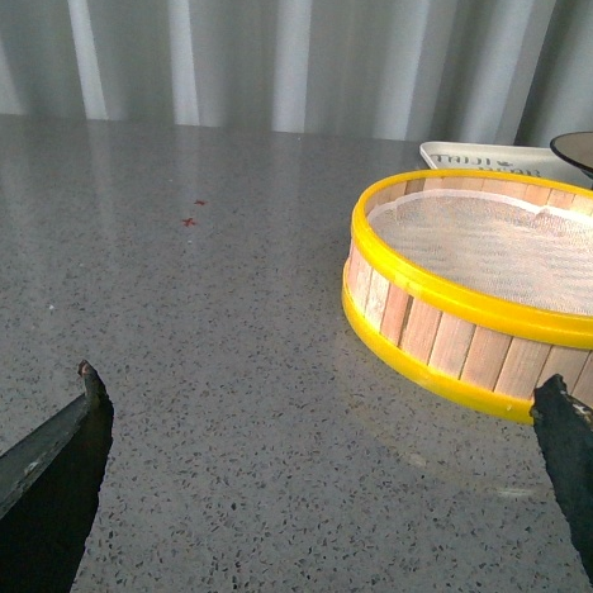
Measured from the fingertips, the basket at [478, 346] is 17.8 centimeters away.
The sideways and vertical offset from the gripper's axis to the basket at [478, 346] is 9.4 centimeters right and 7.9 centimeters down.
